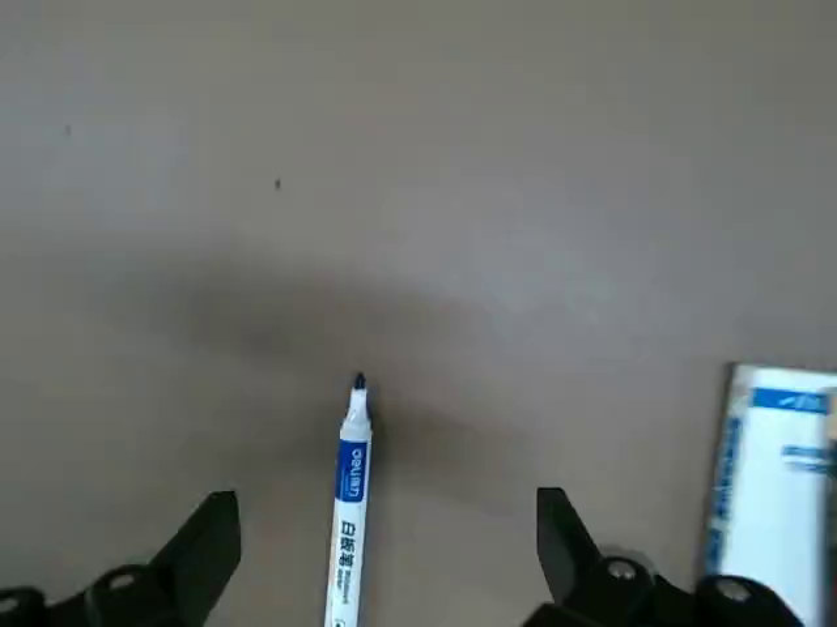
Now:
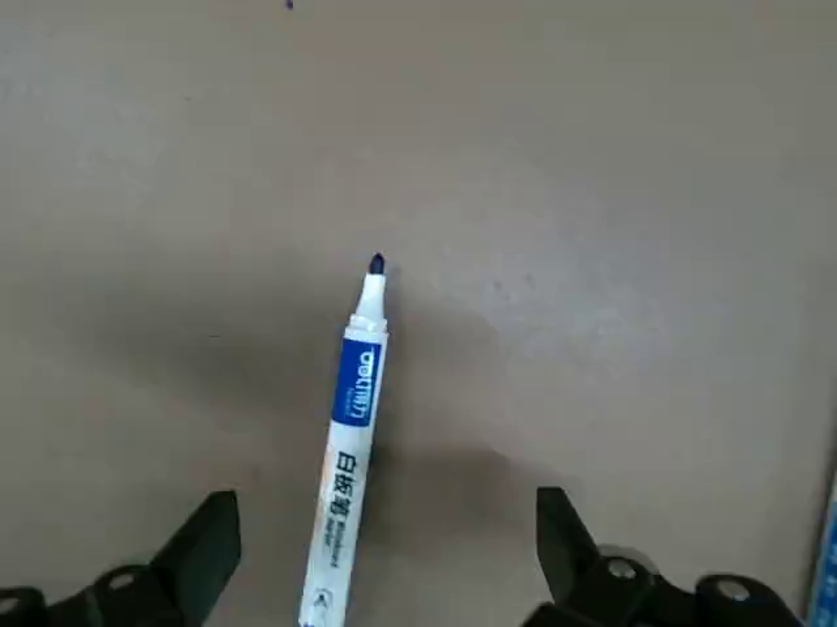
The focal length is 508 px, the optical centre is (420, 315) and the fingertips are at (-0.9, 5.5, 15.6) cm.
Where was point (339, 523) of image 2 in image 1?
[346, 572]
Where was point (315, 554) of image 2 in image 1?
[331, 595]
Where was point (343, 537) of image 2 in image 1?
[350, 581]
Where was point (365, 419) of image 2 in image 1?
[359, 497]
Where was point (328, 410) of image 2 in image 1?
[333, 489]
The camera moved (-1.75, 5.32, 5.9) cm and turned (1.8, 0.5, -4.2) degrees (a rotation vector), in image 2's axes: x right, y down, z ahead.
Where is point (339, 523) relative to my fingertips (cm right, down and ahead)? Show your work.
In image 1: (346, 572)
Lens distortion: small
Corrected for the turn = (346, 572) rotated by (-1.8, -0.5, 4.2) degrees = (321, 586)
Disparity in y = 586 - 523 = 63 px
Pixels from centre = 586 - 315 = 271 px
Depth = (focal length * move down - pixels from centre * move ahead) / disparity = (508 * 5.32 - 271 * 5.9) / 63 = (2702.56 - 1598.9) / 63 = 1103.66 / 63 = 17.5 cm
Right of the camera = (x - centre x) * depth / focal length = (339 - 420) * 17.5 / 508 = -2.8 cm
Down from the camera = (y - centre y) * depth / focal length = (523 - 315) * 17.5 / 508 = 7.2 cm
Offset = (right, down, depth) - fingertips = (-2.8, 7.2, 17.5) - (-0.9, 5.5, 15.6) = (-1.9, 1.7, 1.9) cm
Between the fingers? no
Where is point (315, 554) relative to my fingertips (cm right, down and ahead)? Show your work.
In image 1: (331, 595)
Lens distortion: small
Corrected for the turn = (331, 595) rotated by (-1.8, -0.5, 4.2) degrees = (304, 609)
Disparity in y = 609 - 554 = 55 px
Pixels from centre = 609 - 315 = 294 px
Depth = (focal length * move down - pixels from centre * move ahead) / disparity = (508 * 5.32 - 294 * 5.9) / 55 = (2702.56 - 1734.6) / 55 = 967.96 / 55 = 17.6 cm
Right of the camera = (x - centre x) * depth / focal length = (315 - 420) * 17.6 / 508 = -3.6 cm
Down from the camera = (y - centre y) * depth / focal length = (554 - 315) * 17.6 / 508 = 8.3 cm
Offset = (right, down, depth) - fingertips = (-3.6, 8.3, 17.6) - (-0.9, 5.5, 15.6) = (-2.7, 2.8, 2.0) cm
Between the fingers? no
